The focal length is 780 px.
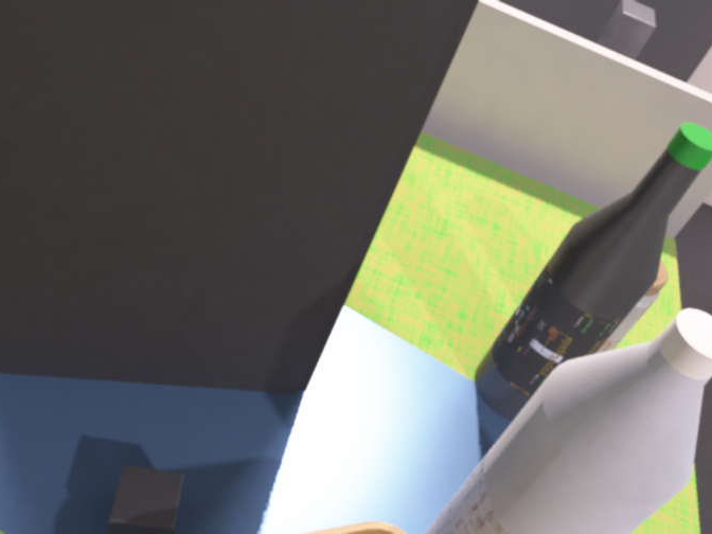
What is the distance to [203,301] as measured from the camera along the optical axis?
556 mm

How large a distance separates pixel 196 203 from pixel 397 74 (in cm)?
15.0

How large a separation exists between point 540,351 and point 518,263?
0.236 metres

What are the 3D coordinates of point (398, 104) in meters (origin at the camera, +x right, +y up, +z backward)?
(0.025, 0.094, -0.451)

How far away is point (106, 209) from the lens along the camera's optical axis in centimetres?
48.3

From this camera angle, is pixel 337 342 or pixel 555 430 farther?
pixel 337 342

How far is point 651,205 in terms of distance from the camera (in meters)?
0.553

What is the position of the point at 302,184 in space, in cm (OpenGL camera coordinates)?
(-3.3, 5.1, -48.7)

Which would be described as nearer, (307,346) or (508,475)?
(508,475)

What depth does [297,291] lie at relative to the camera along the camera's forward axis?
560 mm

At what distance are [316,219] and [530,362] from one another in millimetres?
251

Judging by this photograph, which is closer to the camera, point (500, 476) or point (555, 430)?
point (555, 430)

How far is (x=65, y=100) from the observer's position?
424 mm

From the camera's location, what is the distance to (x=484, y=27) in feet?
3.006

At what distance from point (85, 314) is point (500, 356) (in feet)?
1.130

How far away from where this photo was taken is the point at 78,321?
556 mm

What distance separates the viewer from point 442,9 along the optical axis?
0.409 metres
